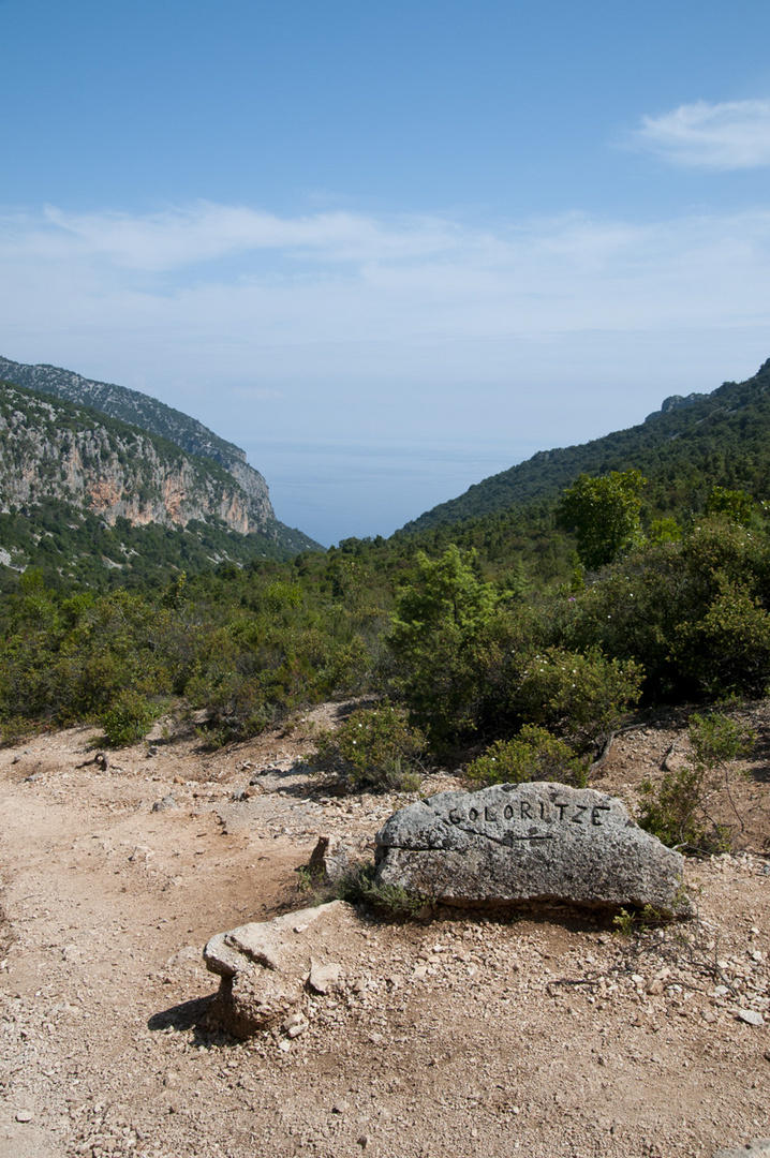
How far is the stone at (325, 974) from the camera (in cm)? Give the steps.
Edge pixels: (328, 963), (323, 993)
Physical size ≈ 20.6 cm
Size in the image = √((328 − 323)² + (993 − 963)²) = 30 px
Focal length ≈ 690 px
Distance from the camera = focal length × physical size / size in the image = 690 × 20.6 / 30 = 473.8 cm
